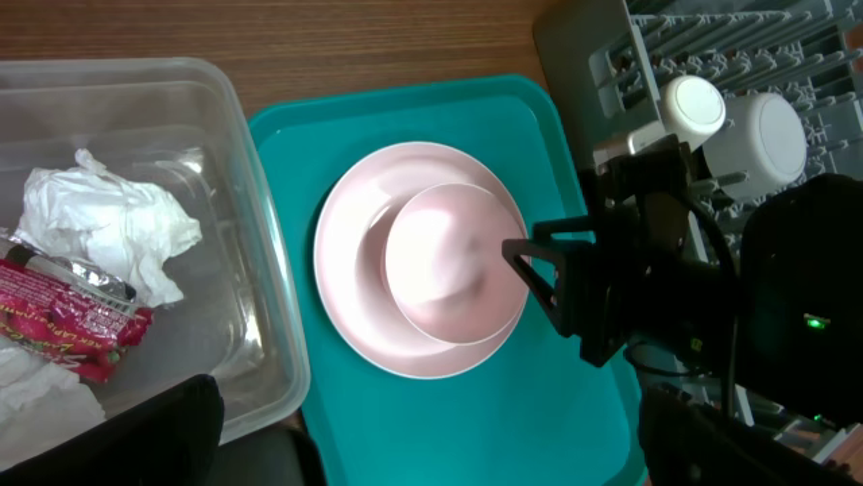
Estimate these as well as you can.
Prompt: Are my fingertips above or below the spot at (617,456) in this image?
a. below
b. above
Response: b

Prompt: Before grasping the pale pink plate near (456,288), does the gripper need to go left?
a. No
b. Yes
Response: a

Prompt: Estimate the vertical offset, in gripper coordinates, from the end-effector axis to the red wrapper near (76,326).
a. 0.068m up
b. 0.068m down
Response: b

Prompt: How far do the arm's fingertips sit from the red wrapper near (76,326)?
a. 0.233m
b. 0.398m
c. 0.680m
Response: a

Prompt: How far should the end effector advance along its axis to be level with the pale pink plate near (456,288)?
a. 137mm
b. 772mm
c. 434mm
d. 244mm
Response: d

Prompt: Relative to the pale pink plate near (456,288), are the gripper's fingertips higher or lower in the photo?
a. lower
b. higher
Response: a

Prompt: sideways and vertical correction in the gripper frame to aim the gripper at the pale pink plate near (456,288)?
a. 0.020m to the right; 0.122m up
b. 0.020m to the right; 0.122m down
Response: b

